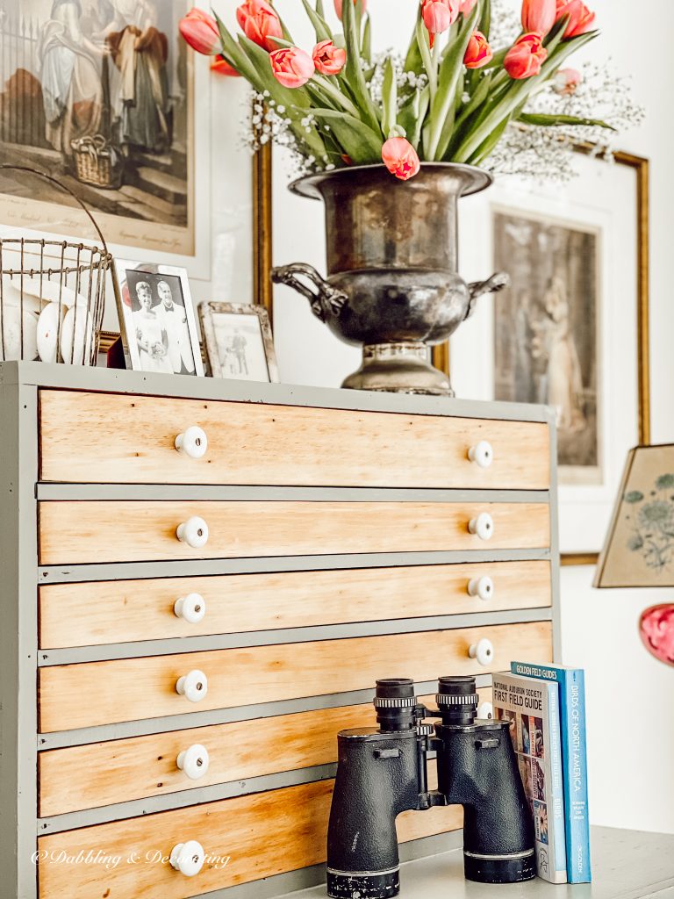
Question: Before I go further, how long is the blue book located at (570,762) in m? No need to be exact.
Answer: 0.2 m.

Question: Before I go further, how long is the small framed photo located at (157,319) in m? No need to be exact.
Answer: 0.1 m.

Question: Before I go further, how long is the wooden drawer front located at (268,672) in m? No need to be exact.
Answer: 0.5 m.

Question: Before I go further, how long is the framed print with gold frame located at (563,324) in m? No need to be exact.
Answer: 0.6 m.

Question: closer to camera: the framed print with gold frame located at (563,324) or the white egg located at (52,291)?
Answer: The white egg.

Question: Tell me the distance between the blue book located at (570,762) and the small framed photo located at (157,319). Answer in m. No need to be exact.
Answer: 0.6 m.

